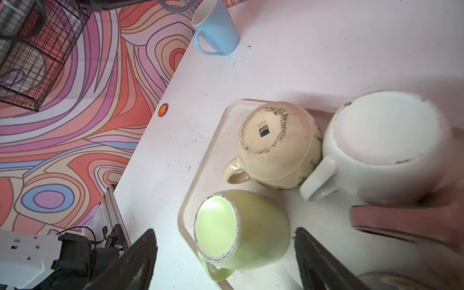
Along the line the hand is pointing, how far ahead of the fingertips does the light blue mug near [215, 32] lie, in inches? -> The light blue mug near [215, 32] is 15 in ahead.
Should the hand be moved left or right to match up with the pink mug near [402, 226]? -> My answer: right.
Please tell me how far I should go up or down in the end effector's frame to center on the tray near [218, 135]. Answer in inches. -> The up/down move of the end effector in its own frame that lines it up with the tray near [218, 135] is 2 in down.
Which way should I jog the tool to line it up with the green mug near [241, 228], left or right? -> Right for the green mug near [241, 228].
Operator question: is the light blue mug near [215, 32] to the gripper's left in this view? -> yes
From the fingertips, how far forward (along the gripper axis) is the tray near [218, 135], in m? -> Roughly 0.25 m ahead of the tips.
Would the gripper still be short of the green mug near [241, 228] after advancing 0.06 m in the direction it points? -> no
